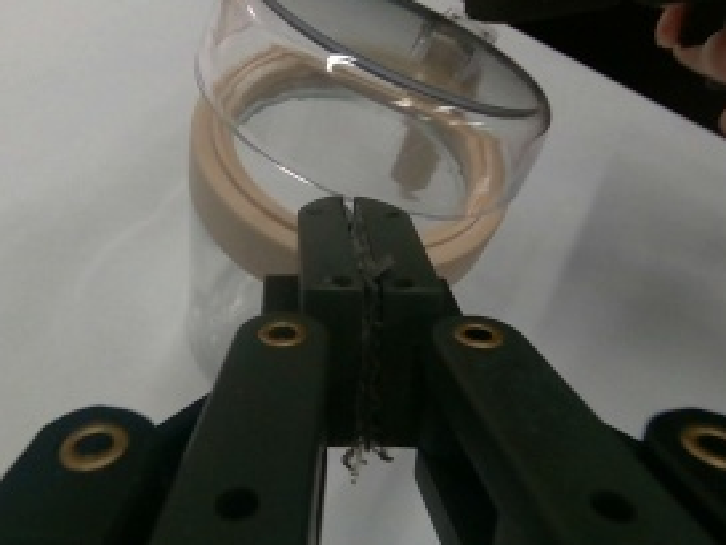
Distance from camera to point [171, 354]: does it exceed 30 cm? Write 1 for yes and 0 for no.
0
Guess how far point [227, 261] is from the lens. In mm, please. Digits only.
132
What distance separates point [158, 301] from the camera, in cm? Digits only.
20.6
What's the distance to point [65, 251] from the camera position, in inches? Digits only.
8.2
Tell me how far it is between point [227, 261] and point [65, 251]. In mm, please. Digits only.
111
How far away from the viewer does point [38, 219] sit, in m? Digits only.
0.212
